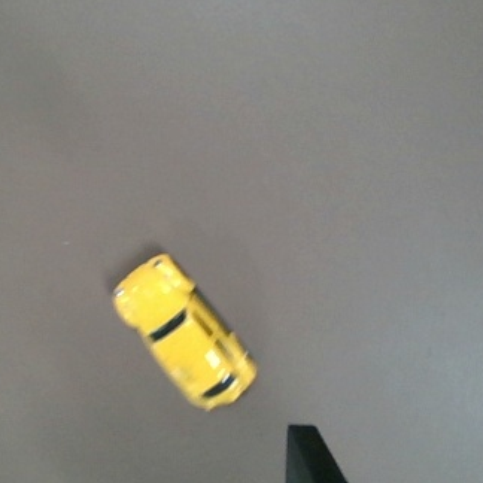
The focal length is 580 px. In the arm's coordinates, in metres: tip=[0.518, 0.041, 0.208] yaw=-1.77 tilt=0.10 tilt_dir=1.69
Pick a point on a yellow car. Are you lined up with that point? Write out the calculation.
Yellow car: at (158, 301)
Spot straight below the gripper: (168, 277)
Offset right in the picture ~ -0.005 m
Offset up in the picture ~ -0.013 m
Picture right, in the arm's axes = (cos(yaw), sin(yaw)) = (cos(-1.77), sin(-1.77)) = (-0.198, -0.980)
Picture up, in the arm's axes = (-sin(yaw), cos(yaw)) = (0.980, -0.198)
Move = offset right * picture right + offset up * picture up = -0.005 * (-0.198, -0.980) + (-0.013) * (0.980, -0.198) = (-0.012, 0.007) m
Target = tip + move = (0.518, 0.041) + (-0.012, 0.007) = (0.506, 0.048) m
Length of the move = sqrt((-0.012)**2 + 0.007**2) = 0.014 m
Lined up (within 0.02 m)? 0.014 < 0.02, so yes
